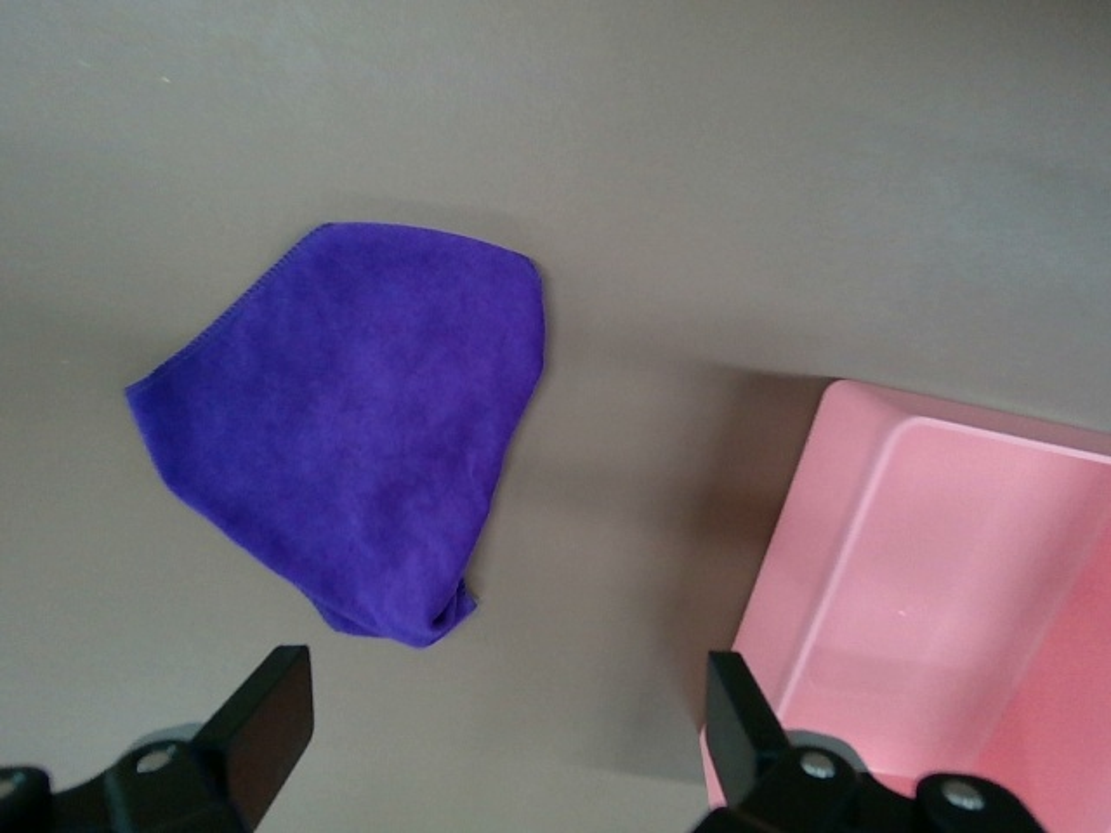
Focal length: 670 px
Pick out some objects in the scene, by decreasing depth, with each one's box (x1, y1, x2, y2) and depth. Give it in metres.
pink plastic bin: [734, 382, 1111, 833], 0.468 m
purple cloth: [127, 224, 543, 647], 0.415 m

